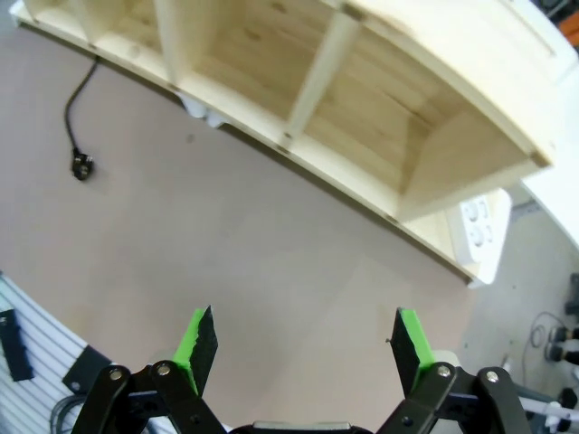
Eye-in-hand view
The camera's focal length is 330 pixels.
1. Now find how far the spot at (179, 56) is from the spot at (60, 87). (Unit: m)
0.28 m.
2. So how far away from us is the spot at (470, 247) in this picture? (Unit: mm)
470 mm.
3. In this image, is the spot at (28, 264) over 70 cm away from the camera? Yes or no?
No.
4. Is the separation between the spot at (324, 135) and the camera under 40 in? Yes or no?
Yes.
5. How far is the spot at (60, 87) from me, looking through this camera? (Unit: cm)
45 cm.
